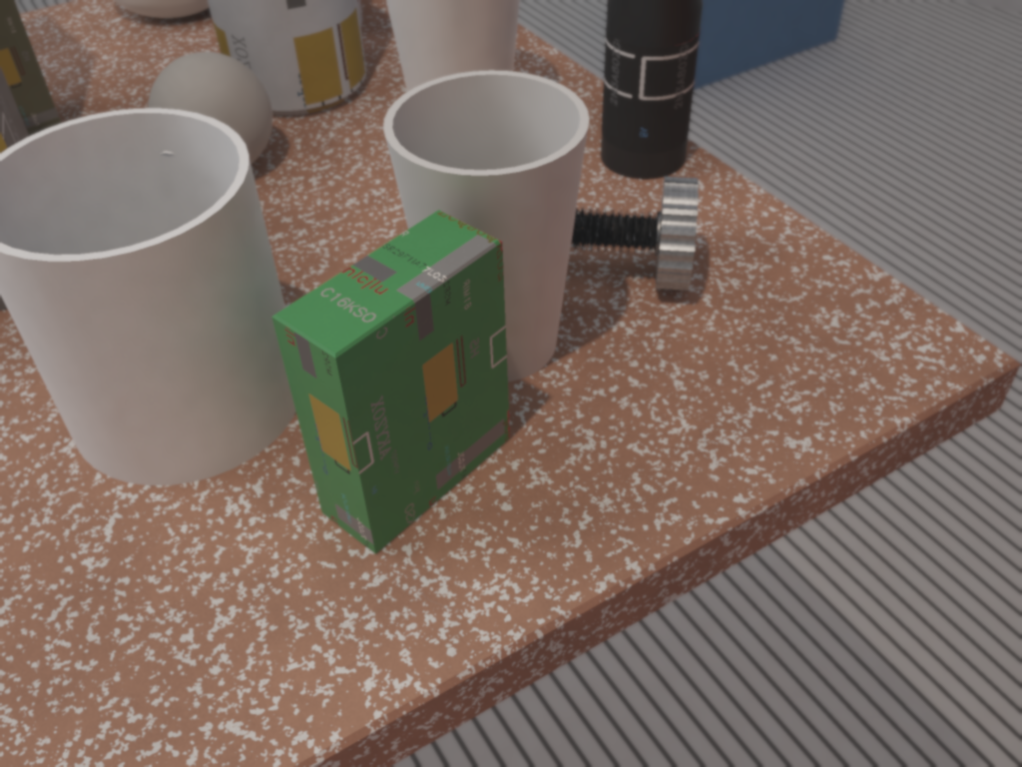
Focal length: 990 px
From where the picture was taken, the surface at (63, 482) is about 36.3 centimetres away.
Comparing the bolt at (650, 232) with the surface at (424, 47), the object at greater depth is the surface at (424, 47).
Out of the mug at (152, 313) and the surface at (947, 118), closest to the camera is the mug at (152, 313).
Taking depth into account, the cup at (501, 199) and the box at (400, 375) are 7.0 centimetres apart.
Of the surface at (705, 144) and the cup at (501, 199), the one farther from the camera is the surface at (705, 144).
